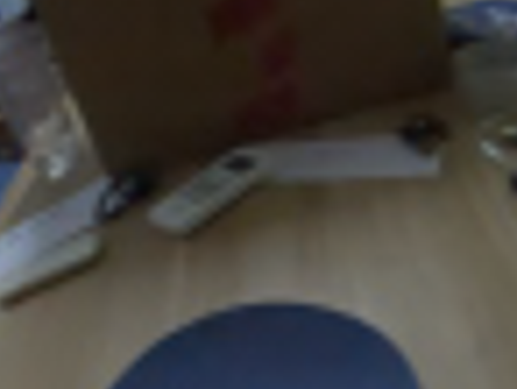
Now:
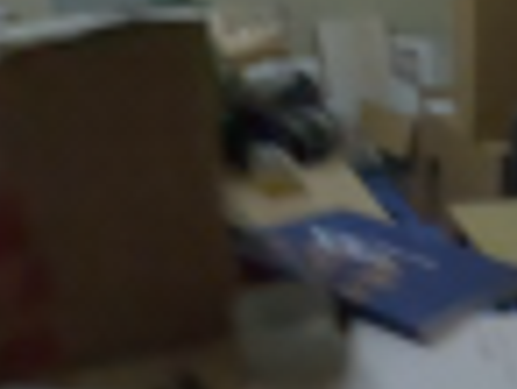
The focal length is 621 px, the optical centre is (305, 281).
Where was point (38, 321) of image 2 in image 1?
[281, 83]
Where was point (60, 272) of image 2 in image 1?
[302, 36]
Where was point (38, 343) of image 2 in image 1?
[279, 103]
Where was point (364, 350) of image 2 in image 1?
out of view
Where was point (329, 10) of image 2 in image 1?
out of view
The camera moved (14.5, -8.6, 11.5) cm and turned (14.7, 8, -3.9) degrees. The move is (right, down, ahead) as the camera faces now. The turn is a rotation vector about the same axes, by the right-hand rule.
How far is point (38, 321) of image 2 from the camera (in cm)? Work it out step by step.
Same point in image 1: (281, 83)
Lens distortion: too large to triangulate
Depth ≈ 55.2 cm
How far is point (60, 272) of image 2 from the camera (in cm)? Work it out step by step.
Same point in image 1: (302, 36)
Lens distortion: too large to triangulate
Depth ≈ 53.8 cm
